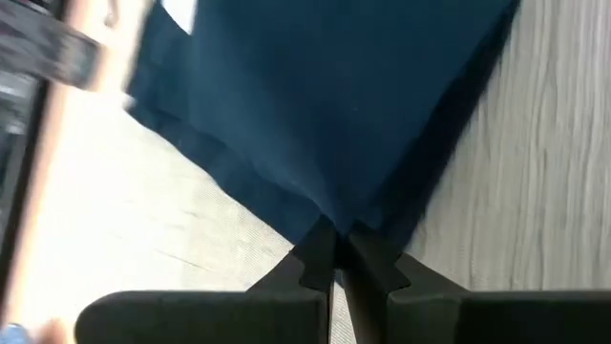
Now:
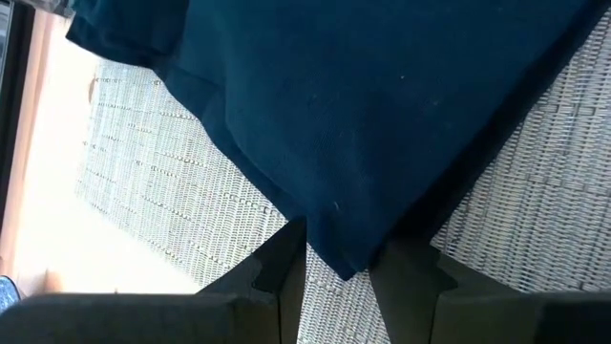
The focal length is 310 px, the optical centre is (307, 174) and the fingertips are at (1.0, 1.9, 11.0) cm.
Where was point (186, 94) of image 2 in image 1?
[195, 151]
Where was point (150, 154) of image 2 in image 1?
[164, 211]
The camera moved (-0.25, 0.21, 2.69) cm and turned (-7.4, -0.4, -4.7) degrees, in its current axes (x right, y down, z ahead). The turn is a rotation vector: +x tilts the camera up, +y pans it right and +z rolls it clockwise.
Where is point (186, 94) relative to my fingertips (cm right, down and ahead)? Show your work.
Same point in image 1: (195, 151)
Lens distortion: small
Without the rotation = (195, 151) rotated by (7.4, 0.4, 4.7) degrees = (199, 101)
Parallax in x = 199 - 186 = 13 px
Pixels from centre = 199 - 307 = -108 px
Depth = (focal length × move right - pixels from centre × move ahead) / parallax = (310 × (-0.25) - (-108) × 2.69) / 13 = (-77.5 - (-290.52)) / 13 = 213.02 / 13 = 16.4 cm
Right of the camera = (x - centre x) × depth / focal length = (186 - 307) × 16.4 / 310 = -6.4 cm
Down from the camera = (y - centre y) × depth / focal length = (94 - 174) × 16.4 / 310 = -4.2 cm
From the fingertips = (right, down, depth) - fingertips = (-6.4, -4.2, 16.4) - (1.0, 1.9, 11.0) = (-7.4, -6.1, 5.4) cm
Between the fingers? no
